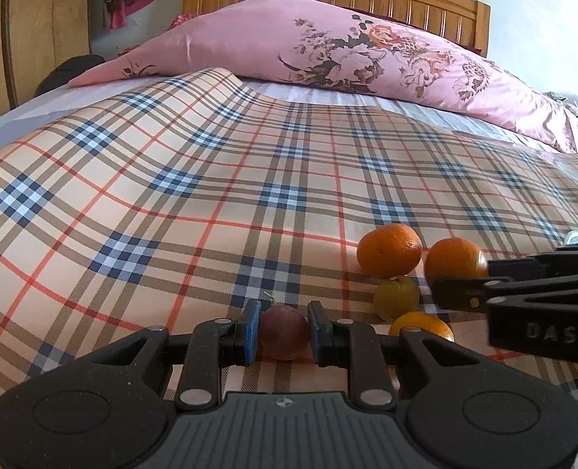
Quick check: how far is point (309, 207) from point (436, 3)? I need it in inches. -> Approximately 79.6 in
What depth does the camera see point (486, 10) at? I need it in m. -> Approximately 1.297 m
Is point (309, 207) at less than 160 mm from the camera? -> No
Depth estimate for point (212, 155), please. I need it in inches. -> Approximately 12.6 in
